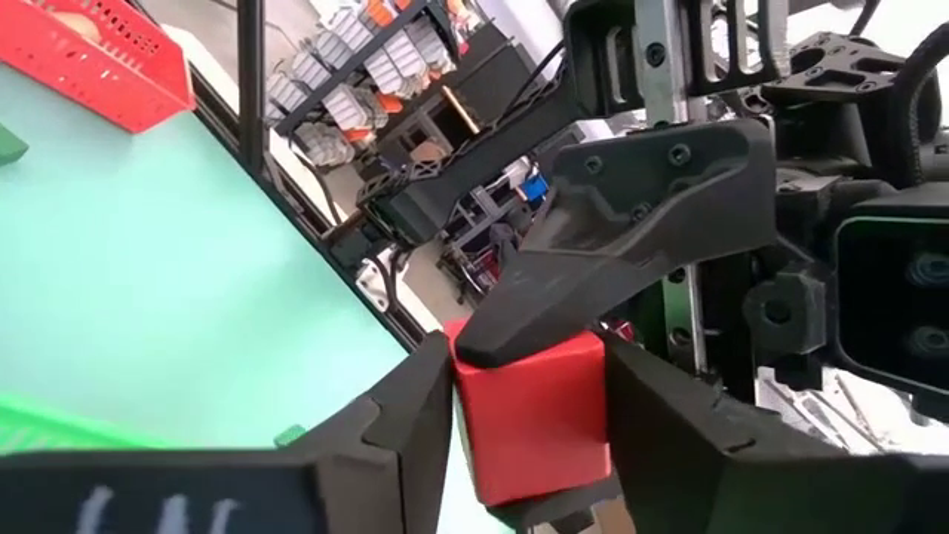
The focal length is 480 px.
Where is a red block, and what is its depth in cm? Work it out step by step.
Pixel: (531, 401)
Opposite edges: (468, 432), (605, 406)
Size in the image = √((605 - 468)² + (432 - 406)²) = 139 px
Physical size ≈ 2.7 cm
Depth = focal length × physical size / size in the image = 480 × 2.7 / 139 = 9.3 cm
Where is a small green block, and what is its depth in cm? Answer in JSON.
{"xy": [15, 147], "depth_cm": 28.3}
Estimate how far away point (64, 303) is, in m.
0.265
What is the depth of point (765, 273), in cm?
13.8
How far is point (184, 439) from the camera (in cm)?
27.5
